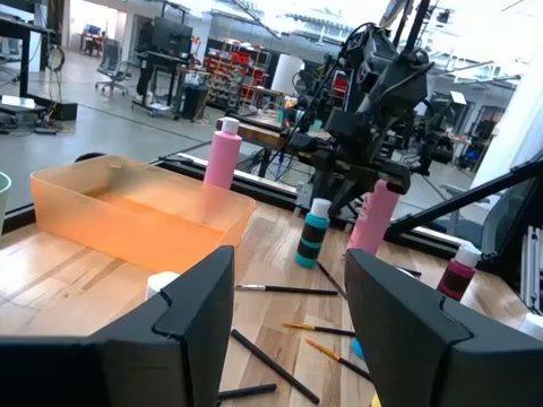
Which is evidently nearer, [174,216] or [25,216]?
[25,216]

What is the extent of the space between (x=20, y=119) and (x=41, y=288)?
3.632 meters

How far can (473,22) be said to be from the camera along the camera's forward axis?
375.8 cm

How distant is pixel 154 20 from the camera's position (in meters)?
4.021

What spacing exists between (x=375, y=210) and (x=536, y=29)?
163.74 inches

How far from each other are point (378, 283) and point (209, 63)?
456.8 centimetres

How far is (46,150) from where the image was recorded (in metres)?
2.920

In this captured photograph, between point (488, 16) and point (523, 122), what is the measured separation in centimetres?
125.6

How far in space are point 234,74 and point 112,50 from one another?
147.3cm

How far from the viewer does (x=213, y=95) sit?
4.380m

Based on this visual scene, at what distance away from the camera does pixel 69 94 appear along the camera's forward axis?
13.208 ft

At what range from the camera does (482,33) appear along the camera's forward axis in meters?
3.760

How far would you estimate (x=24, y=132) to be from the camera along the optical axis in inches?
124.83

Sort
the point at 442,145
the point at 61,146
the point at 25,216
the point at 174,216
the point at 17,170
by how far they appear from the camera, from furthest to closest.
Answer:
1. the point at 442,145
2. the point at 61,146
3. the point at 17,170
4. the point at 174,216
5. the point at 25,216

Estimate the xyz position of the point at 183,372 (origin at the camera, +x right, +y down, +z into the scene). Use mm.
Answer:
(-15, 28, 60)

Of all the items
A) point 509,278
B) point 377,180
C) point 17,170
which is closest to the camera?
point 377,180

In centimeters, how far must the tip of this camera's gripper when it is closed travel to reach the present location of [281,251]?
48.2

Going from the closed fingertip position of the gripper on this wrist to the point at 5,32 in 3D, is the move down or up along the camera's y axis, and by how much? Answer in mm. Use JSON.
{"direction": "up", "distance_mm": 1289}

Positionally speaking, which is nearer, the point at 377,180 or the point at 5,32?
the point at 377,180

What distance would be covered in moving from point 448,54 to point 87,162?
4240 millimetres

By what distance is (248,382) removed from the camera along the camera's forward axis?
12.50 inches

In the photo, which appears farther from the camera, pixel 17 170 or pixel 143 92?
pixel 143 92

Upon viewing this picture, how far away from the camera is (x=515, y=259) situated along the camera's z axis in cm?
77.6

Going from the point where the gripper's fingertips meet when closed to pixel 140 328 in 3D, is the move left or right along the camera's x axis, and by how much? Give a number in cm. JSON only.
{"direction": "left", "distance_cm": 2.8}

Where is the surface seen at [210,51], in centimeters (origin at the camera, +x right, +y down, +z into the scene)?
(-71.3, -178.5, 428.2)

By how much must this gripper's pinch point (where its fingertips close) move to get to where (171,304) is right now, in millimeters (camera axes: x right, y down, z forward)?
(-25, -1, -41)

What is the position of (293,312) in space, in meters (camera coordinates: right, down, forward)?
(0.026, 0.129, 0.433)
